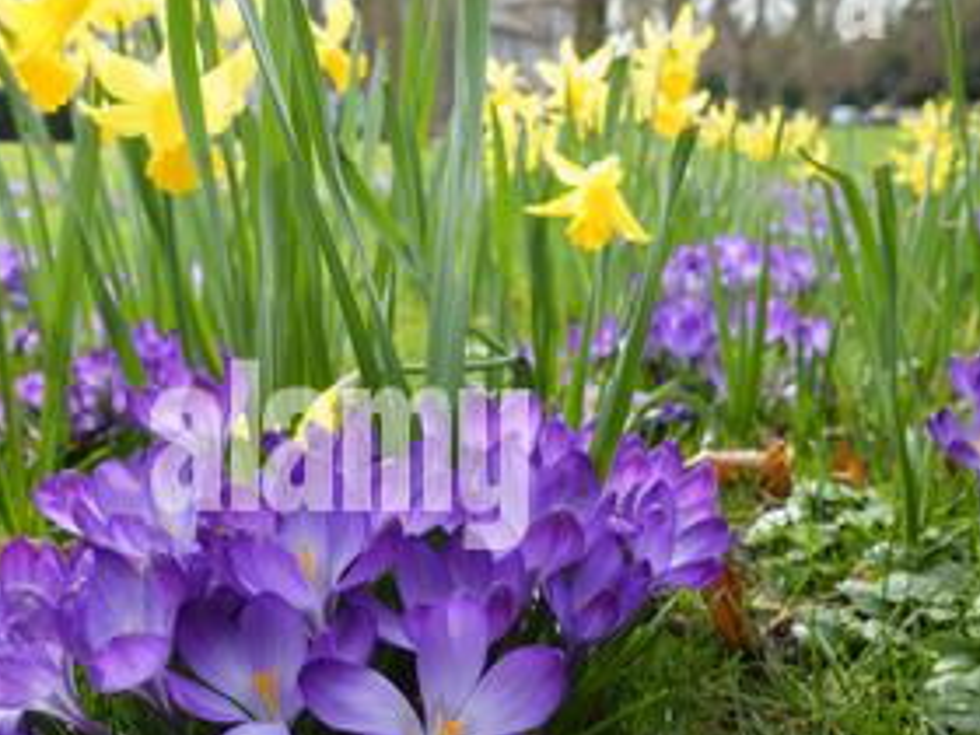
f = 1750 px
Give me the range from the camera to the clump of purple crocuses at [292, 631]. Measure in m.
Approx. 0.46m
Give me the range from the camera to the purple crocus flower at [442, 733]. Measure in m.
Approx. 0.46m
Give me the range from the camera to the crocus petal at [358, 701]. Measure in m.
Approx. 0.45m
